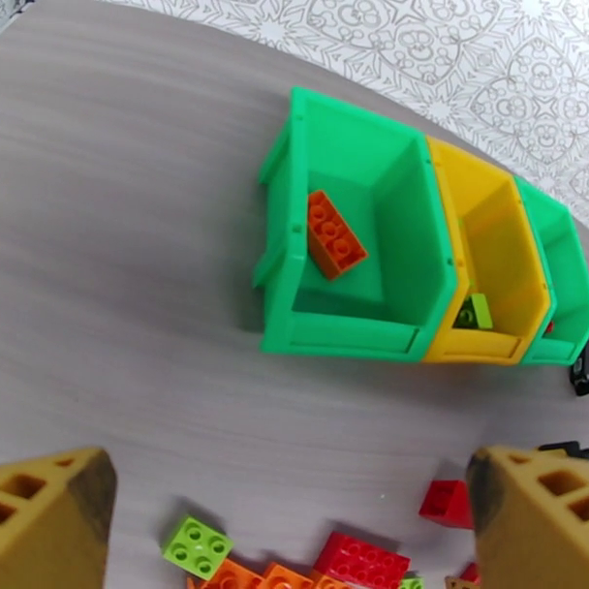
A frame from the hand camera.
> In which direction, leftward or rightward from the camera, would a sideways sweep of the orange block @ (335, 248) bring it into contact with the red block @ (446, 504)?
rightward
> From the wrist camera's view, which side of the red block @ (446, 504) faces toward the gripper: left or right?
left
